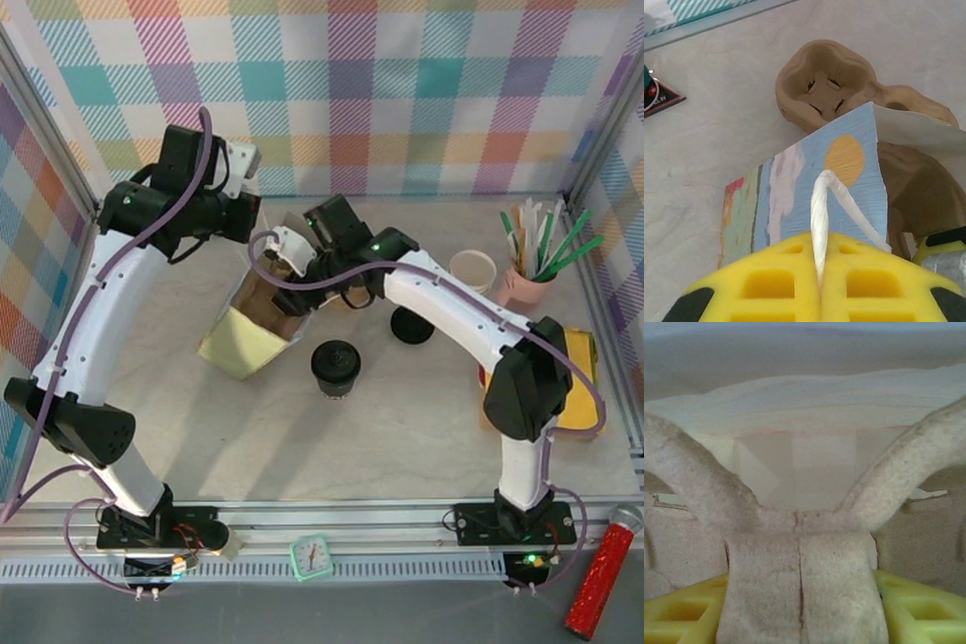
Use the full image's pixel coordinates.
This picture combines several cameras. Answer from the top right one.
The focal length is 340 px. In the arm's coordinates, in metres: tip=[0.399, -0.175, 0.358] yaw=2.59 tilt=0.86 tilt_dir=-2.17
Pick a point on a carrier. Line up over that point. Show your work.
Carrier: pixel (824, 87)
Spot straight below the gripper: (805, 265)
Gap right in the image ≈ 0.021 m
Gap up in the image ≈ 0.212 m
Image right, in the arm's axes = (cos(yaw), sin(yaw)) = (cos(2.59), sin(2.59)) = (-0.852, 0.524)
Image up, in the arm's axes = (-sin(yaw), cos(yaw)) = (-0.524, -0.852)
Move = gap right × image right + gap up × image up = 0.021 × (-0.852, 0.524) + 0.212 × (-0.524, -0.852) = (-0.129, -0.170) m
Target = tip + move = (0.399, -0.175) + (-0.129, -0.170) = (0.270, -0.345) m
Length of the move = √((-0.129)² + (-0.170)²) = 0.213 m
Lined up already (within 0.02 m)? 0.213 ≥ 0.02, so no
